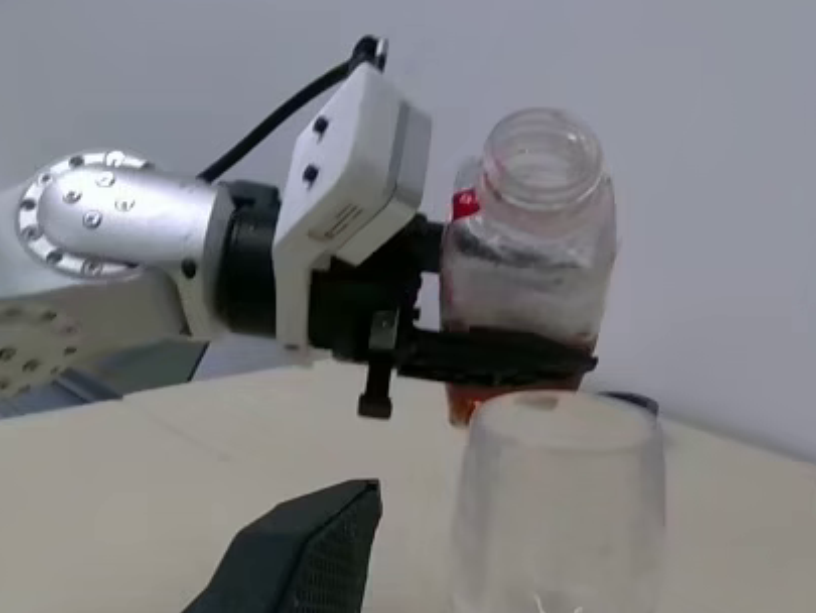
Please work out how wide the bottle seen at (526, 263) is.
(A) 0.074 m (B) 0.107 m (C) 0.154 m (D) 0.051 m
D
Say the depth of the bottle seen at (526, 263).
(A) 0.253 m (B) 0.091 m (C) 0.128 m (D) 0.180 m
A
